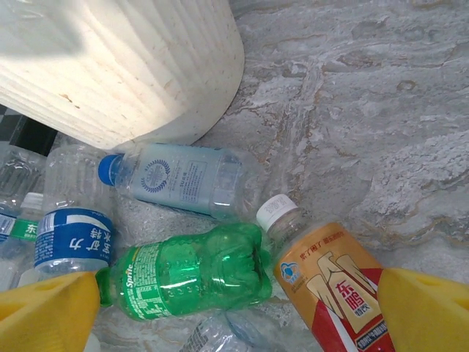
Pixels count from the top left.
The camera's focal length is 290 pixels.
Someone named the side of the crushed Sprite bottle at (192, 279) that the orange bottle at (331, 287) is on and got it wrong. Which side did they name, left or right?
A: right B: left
B
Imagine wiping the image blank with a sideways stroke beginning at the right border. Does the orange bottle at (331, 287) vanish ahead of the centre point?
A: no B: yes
B
